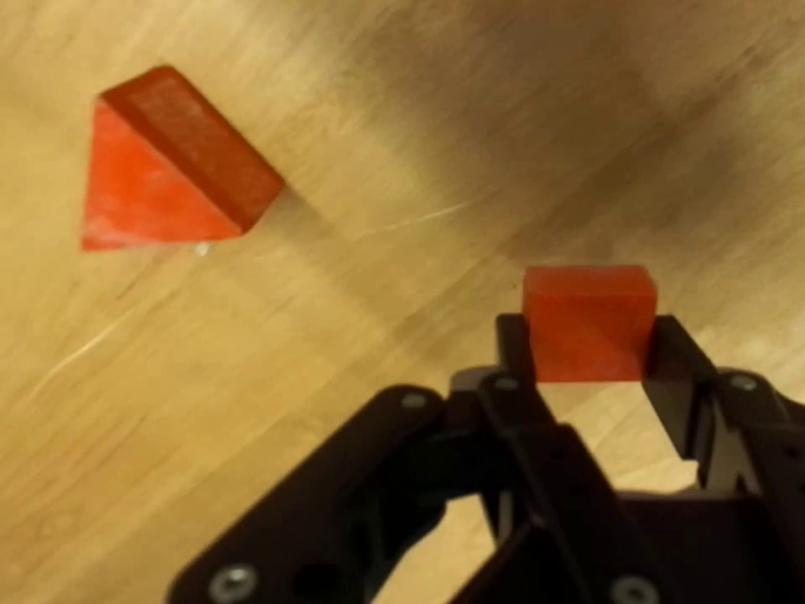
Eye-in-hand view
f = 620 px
Approaching the red wedge to sweep it over to the red block at x=590, y=335: come at it from the right or left, in camera terms?
Options: left | right
-> left
To shove the red block at x=590, y=335 toward the middle of the image, which side of it do you press on, right or left?
Options: right | left
-> right
To set a cup down as far from the red wedge as possible, which side of the image should it go on, left or right?
Options: left | right
-> right
